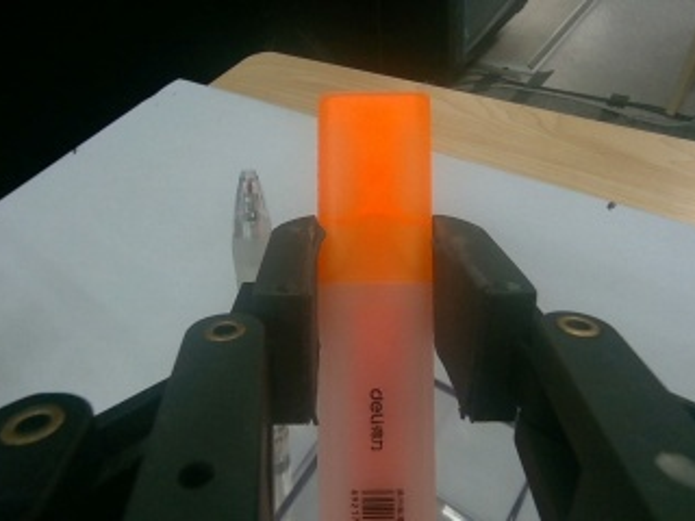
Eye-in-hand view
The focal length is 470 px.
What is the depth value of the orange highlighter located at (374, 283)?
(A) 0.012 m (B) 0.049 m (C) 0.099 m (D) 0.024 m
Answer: C
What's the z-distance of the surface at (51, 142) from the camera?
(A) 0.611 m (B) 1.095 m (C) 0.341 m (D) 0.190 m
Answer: A
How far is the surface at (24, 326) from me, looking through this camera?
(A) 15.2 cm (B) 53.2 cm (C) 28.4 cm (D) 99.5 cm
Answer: C
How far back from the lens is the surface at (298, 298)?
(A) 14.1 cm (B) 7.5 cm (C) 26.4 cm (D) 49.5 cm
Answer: B
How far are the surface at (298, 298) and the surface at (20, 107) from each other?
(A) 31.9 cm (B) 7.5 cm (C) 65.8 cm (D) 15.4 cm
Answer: C
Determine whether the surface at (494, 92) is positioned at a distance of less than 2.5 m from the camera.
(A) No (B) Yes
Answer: B
